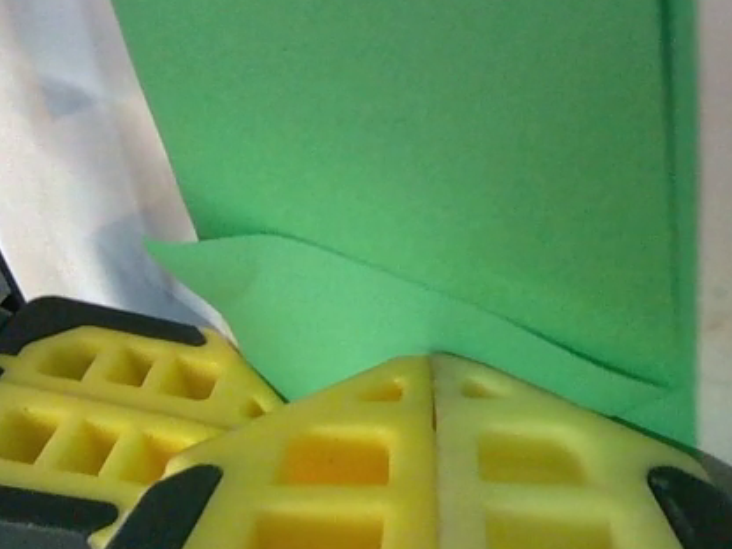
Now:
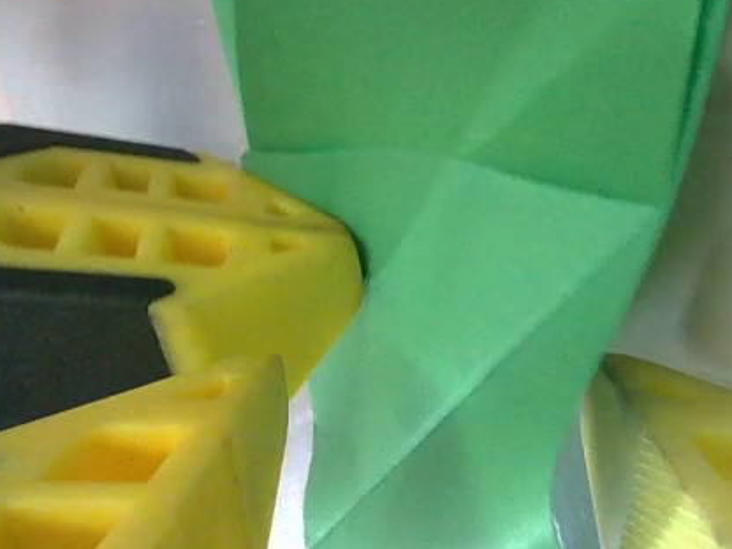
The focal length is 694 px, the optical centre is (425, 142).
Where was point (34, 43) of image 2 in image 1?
out of view
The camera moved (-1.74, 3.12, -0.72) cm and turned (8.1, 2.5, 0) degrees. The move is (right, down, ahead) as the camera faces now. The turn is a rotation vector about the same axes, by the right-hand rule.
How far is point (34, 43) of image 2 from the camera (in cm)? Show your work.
Match in image 1: out of view, so can't triangulate
Estimated depth ~ 20.5 cm
